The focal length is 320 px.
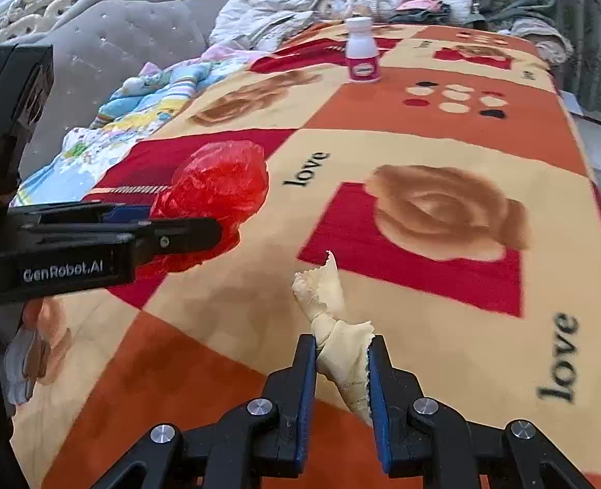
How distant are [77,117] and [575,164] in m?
1.457

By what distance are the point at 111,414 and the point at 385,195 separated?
0.266 metres

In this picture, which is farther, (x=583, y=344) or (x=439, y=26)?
(x=439, y=26)

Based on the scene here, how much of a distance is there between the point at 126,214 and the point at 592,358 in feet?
0.960

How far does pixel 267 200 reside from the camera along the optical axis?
0.280 metres

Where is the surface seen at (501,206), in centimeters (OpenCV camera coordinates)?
(15.6, -3.2, 21.4)

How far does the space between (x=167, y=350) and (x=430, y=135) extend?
310 millimetres

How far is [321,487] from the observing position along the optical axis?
0.396 ft

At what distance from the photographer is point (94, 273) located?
93 millimetres

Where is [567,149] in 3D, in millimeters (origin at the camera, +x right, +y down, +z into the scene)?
(288, -112, 248)

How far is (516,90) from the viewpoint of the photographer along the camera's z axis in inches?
14.25

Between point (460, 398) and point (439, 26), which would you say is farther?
point (439, 26)

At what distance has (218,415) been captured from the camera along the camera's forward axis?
158mm

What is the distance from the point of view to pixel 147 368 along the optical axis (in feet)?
0.622

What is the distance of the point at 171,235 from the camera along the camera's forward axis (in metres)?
0.141

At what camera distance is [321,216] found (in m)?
0.250

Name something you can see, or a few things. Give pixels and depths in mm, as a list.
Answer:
- crumpled cream paper wrapper [332,327]: 116 mm

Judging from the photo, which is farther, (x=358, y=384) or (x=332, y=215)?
(x=332, y=215)
